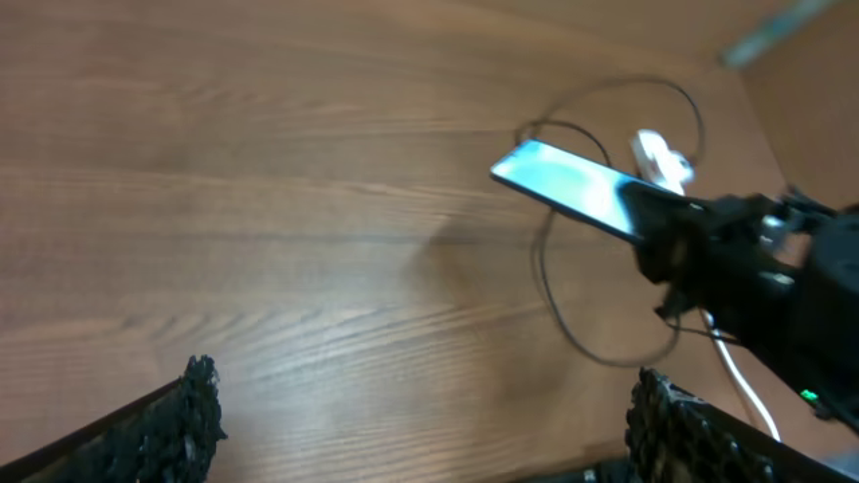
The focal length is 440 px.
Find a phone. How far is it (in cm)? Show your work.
Pixel: (568, 181)
Opposite edges: (507, 156), (635, 211)
Apparent span = √((635 − 507)² + (211 − 156)²) = 139 px
Real span ≈ 13.2 cm
Depth = focal length × real span ÷ apparent span = 440 × 13.2 ÷ 139 = 41.8 cm
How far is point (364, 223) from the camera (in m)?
0.544
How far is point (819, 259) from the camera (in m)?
0.213
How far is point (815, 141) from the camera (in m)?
0.880
